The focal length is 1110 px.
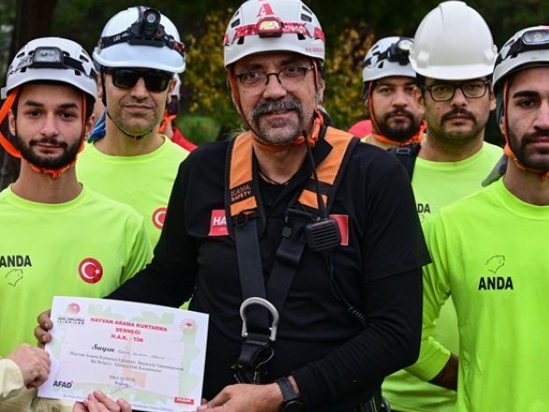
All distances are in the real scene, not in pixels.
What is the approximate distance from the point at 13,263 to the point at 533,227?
2017 mm

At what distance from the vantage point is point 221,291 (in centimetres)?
389

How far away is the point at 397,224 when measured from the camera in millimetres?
3784

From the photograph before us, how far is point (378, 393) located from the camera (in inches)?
162

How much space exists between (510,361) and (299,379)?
872mm

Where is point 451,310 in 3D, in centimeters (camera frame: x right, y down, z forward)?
(77, 46, 493)

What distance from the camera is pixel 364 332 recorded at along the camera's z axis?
3.71 metres

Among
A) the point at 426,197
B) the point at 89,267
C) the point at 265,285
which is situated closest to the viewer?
the point at 265,285

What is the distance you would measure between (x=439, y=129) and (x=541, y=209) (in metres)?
1.26

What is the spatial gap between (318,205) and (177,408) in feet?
2.78

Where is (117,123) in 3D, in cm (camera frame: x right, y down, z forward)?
(-82, -43, 574)

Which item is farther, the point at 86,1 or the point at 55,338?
the point at 86,1

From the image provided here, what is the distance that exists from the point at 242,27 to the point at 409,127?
291 centimetres

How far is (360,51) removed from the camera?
987 inches

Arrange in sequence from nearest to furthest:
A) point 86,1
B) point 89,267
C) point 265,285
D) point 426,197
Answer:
point 265,285, point 89,267, point 426,197, point 86,1

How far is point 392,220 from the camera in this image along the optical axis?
3.78m

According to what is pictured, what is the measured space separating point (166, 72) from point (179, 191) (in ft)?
5.71

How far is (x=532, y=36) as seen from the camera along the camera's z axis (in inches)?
166

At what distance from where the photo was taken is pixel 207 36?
78.8ft

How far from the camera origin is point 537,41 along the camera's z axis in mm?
4176

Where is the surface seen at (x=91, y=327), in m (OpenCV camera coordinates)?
(-0.66, 0.44, 3.97)

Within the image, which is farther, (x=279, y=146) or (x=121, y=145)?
(x=121, y=145)

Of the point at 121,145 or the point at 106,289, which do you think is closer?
the point at 106,289
